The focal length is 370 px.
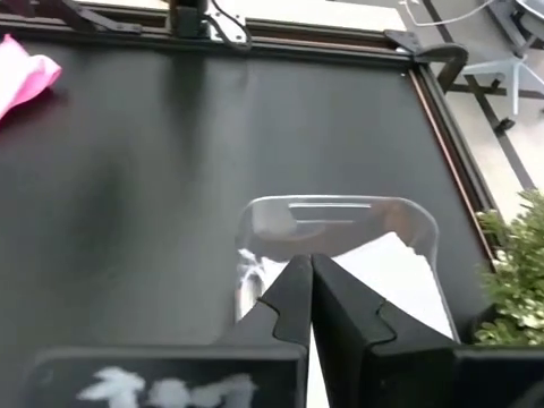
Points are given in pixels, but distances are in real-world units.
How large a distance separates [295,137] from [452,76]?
0.342m

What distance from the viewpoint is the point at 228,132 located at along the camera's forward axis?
470mm

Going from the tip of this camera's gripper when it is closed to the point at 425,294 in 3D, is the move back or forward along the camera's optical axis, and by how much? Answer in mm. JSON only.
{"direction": "forward", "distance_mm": 183}

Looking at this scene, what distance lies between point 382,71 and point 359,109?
110mm

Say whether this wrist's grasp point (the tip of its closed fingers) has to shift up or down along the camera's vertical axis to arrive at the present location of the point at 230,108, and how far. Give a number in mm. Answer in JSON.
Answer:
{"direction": "up", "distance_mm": 148}

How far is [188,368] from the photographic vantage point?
0.113 ft

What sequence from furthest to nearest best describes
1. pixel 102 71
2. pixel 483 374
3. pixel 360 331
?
pixel 102 71 → pixel 360 331 → pixel 483 374

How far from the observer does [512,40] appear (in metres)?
2.376

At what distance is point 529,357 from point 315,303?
0.054 meters

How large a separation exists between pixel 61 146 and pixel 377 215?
353mm

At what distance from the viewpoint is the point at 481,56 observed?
223.1 centimetres

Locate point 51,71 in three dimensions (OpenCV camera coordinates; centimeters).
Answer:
(-26.2, -15.6, 43.3)

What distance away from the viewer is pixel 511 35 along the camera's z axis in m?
2.396

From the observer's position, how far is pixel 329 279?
0.279ft

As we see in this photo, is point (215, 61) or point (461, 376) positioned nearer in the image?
point (461, 376)

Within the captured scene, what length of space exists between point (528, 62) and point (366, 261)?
2706 mm

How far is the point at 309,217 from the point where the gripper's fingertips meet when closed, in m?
0.215

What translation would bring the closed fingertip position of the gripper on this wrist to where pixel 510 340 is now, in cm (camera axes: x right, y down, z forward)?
(16.1, 7.9, 15.2)

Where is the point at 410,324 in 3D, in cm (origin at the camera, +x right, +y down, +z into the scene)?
(2.4, 2.1, 6.4)

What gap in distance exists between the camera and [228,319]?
34.2cm

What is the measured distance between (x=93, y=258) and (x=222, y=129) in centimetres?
21.8

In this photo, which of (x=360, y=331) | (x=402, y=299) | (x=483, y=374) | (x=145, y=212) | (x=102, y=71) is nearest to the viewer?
(x=483, y=374)

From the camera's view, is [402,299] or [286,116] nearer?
[402,299]

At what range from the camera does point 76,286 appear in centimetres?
33.5

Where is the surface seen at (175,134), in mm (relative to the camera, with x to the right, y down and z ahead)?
(-120, -86, 453)

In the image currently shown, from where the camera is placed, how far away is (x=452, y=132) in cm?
52.0

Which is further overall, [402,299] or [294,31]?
[294,31]
